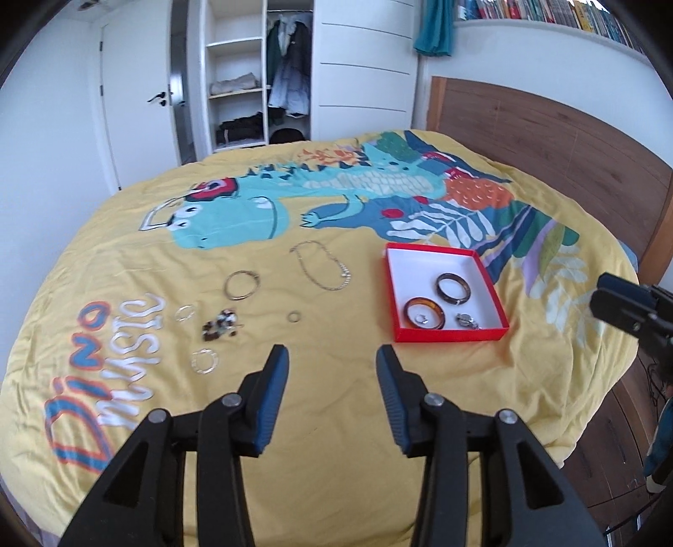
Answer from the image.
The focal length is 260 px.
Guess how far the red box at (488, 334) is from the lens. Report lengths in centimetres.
36.5

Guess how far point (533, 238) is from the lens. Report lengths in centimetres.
52.2

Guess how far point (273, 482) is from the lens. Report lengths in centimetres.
22.1

